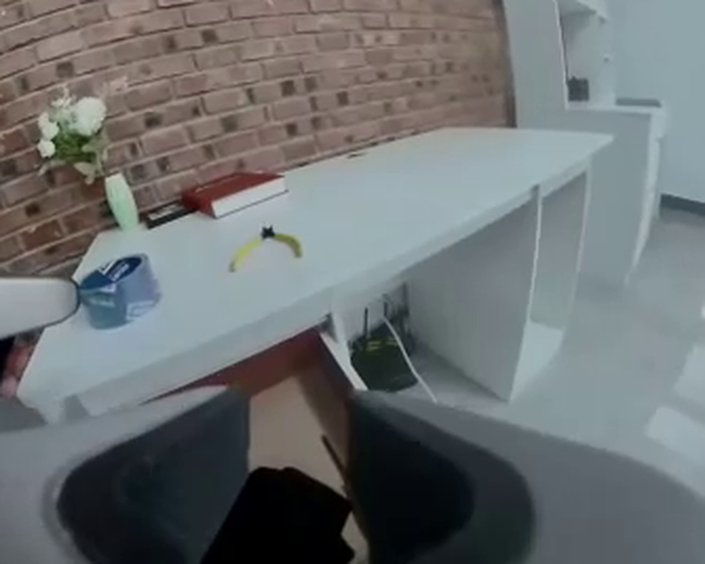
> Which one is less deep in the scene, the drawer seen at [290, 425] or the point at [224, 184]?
the drawer seen at [290, 425]
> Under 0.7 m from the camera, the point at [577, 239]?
no
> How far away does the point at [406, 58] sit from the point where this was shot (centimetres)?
roughly 94.2 cm
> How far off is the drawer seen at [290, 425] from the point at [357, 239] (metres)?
roughly 0.286 m
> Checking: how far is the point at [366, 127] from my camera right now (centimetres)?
roughly 95.2 cm
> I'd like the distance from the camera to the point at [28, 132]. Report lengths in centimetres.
roughly 43.9 cm
